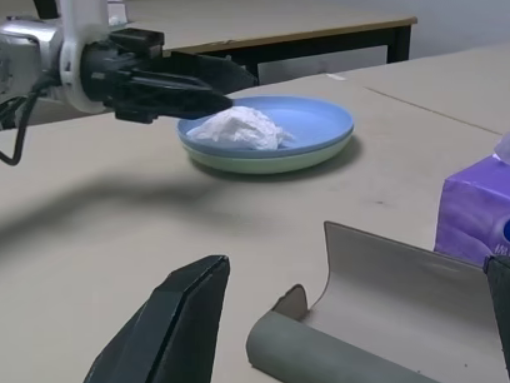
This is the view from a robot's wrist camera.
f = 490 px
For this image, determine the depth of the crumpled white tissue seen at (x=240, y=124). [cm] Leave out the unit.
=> 51.3
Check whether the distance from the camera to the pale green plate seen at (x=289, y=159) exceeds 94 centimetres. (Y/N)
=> N
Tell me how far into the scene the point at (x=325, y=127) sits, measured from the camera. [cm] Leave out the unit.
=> 57.2
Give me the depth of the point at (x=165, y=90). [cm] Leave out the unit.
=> 36.5
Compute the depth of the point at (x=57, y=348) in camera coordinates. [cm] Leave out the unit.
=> 29.2
